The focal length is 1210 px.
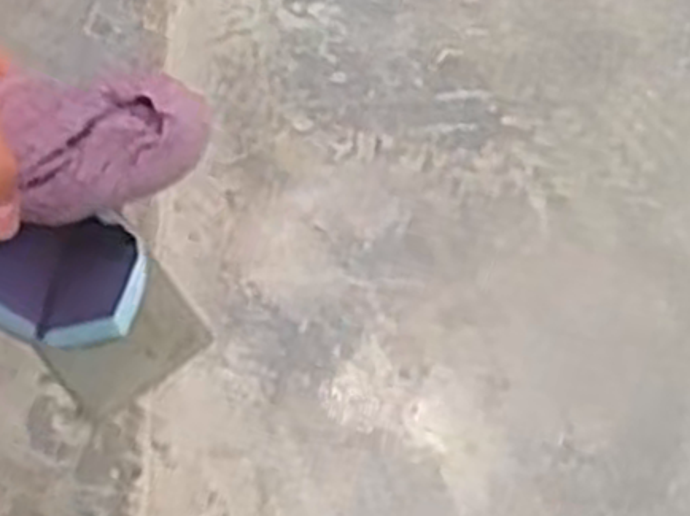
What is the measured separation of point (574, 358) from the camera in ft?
3.085

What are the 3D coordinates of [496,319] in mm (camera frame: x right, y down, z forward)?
(121, 49, 960)

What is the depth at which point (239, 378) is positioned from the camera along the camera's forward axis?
3.126 ft

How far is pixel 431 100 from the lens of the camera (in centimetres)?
105.0

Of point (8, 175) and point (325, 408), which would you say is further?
point (325, 408)

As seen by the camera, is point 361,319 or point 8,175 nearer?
point 8,175

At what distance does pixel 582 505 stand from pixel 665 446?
7.7 cm

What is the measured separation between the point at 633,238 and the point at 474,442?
21.5cm

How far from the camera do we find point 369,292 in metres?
0.978

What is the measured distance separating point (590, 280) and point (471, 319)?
103 mm

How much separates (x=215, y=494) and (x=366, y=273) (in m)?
0.208

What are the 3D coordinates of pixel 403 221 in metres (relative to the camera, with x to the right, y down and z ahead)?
(0.048, -0.031, 1.002)

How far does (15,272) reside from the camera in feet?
1.635

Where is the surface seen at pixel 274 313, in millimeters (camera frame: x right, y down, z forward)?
(-56, 43, 976)

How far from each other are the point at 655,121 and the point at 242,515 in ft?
1.553

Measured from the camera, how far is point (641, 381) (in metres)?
0.926

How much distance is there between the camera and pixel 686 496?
0.894 metres

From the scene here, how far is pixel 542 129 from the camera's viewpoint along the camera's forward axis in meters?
1.028

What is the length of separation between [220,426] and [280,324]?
9.2cm

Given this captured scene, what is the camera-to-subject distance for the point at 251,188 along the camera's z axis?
3.370ft
